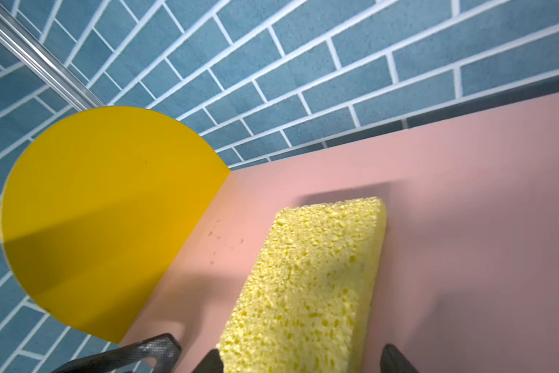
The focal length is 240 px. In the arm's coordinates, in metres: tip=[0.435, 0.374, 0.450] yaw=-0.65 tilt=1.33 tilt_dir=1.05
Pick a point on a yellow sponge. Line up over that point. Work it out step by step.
Yellow sponge: pixel (291, 343)
Spot straight below the gripper: (306, 368)
Error right in the image ≈ -0.007 m
Error up in the image ≈ 0.011 m
Image right, in the arm's axes = (cos(yaw), sin(yaw)) = (cos(-0.65), sin(-0.65)) = (0.796, -0.605)
Image up, in the arm's axes = (-sin(yaw), cos(yaw)) = (0.605, 0.796)
Move = error right × image right + error up × image up = -0.007 × (0.796, -0.605) + 0.011 × (0.605, 0.796) = (0.001, 0.013) m
New position = tip + move = (0.435, 0.374) + (0.001, 0.013) = (0.436, 0.387) m
Distance to move = √(0.001² + 0.013²) = 0.013 m
Lined up to begin with (within 0.02 m)? 0.013 < 0.02, so yes
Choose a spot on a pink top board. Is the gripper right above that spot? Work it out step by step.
Pink top board: pixel (505, 302)
Spot straight below the gripper: (306, 368)
Error right in the image ≈ 0.079 m
Error up in the image ≈ 0.014 m
Image right, in the arm's axes = (cos(yaw), sin(yaw)) = (cos(-0.65), sin(-0.65)) = (0.796, -0.605)
Image up, in the arm's axes = (-sin(yaw), cos(yaw)) = (0.605, 0.796)
Move = error right × image right + error up × image up = 0.079 × (0.796, -0.605) + 0.014 × (0.605, 0.796) = (0.071, -0.037) m
New position = tip + move = (0.435, 0.374) + (0.071, -0.037) = (0.506, 0.337) m
Distance to move = √(0.071² + (-0.037)²) = 0.080 m
Lined up (within 0.02 m)? 0.080 ≥ 0.02, so no
